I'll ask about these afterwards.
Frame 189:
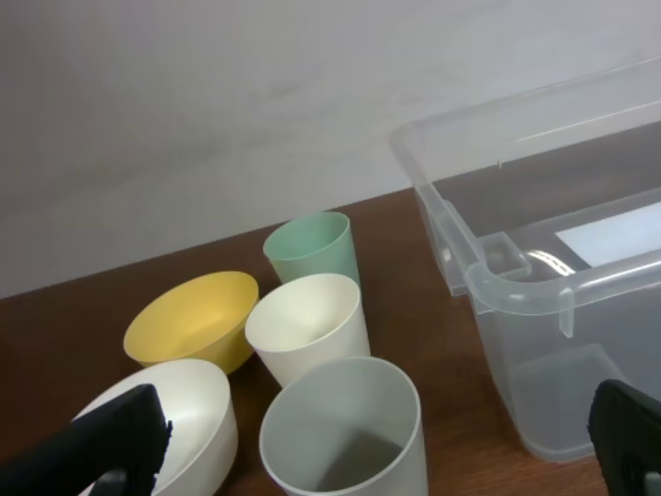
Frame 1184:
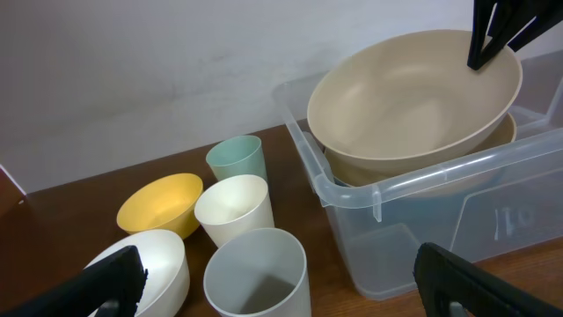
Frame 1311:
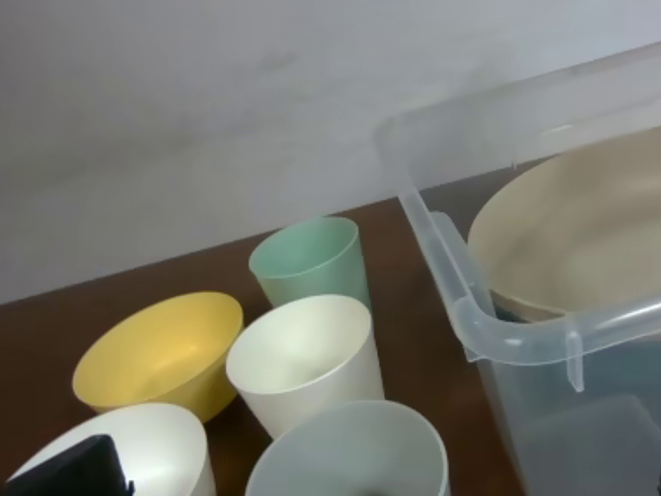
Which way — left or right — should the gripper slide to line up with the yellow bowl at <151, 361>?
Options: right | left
left
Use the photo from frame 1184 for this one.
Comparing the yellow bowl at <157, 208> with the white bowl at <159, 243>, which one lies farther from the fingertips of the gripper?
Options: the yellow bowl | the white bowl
the yellow bowl
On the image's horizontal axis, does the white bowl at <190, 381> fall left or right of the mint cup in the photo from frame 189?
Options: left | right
left
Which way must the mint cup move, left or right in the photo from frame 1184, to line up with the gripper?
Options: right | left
right
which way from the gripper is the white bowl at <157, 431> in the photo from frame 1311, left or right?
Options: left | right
left
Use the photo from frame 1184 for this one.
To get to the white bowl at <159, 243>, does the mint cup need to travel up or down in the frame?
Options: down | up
down
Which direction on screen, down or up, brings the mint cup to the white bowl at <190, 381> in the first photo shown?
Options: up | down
down
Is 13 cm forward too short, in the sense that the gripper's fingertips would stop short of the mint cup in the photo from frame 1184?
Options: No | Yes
Yes
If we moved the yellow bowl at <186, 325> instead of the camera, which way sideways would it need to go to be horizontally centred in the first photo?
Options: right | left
right
